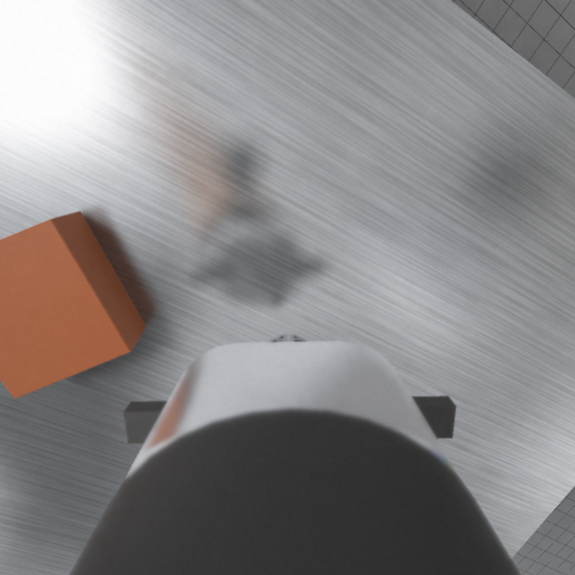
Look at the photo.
Is the spot at (67,58) out past 0.07 meters from the camera? yep
Compute the depth of the spot at (102,84) in camera coordinates. Reply in plain English. Around 0.141 meters.
ok so the spot at (44,498) and the block at (60,305), which one is further away from the camera in this shot
Reply in plain English. The farther one is the spot at (44,498).
I want the one farther from the camera, the spot at (434,170) or the spot at (522,536). Reply in plain English. The spot at (522,536) lies farther out.
Relative to the camera, is the spot at (301,122) nearer than the spot at (574,415)? yep
